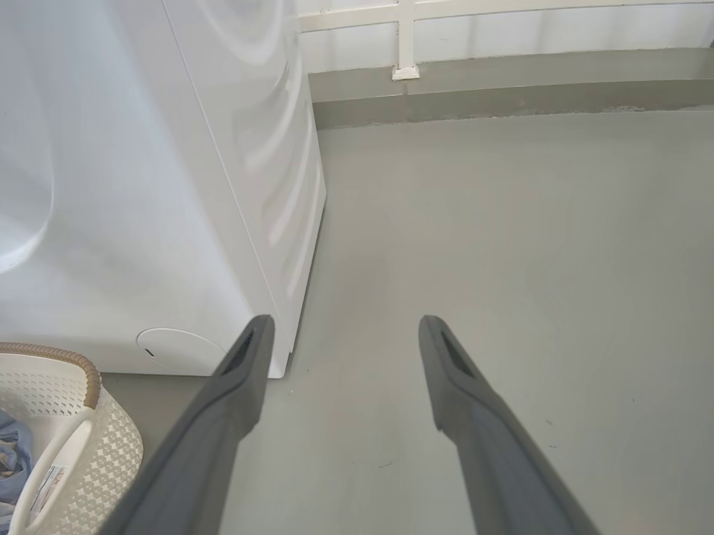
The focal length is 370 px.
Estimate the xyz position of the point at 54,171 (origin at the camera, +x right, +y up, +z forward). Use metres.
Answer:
(-0.207, 0.066, 0.235)

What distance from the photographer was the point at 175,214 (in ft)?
0.841

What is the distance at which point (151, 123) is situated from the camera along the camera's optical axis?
0.679 feet

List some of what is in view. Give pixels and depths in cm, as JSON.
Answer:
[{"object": "white rail", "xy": [406, 37], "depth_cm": 91.4}, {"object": "low grey kerb", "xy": [527, 82], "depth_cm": 91.7}, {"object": "basket", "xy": [108, 446], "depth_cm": 32.9}, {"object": "washing machine", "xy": [172, 185], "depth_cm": 23.7}]

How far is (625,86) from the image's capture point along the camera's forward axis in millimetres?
876

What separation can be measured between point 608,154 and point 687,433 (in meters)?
0.581

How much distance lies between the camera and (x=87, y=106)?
20.1cm

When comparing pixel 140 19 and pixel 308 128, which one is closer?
pixel 140 19

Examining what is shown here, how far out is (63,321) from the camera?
37.8 centimetres

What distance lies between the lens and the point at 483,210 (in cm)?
68.0

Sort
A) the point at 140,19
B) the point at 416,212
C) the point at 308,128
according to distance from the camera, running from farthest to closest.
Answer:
the point at 416,212 → the point at 308,128 → the point at 140,19

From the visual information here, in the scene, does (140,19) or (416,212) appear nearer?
(140,19)

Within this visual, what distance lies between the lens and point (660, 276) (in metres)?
0.537

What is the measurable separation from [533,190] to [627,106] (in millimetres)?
443

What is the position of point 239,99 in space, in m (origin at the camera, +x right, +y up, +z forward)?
(-0.100, 0.143, 0.308)

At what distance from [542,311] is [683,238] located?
0.282 m

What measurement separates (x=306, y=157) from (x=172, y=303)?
0.310 metres

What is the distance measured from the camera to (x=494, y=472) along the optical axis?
0.066 metres
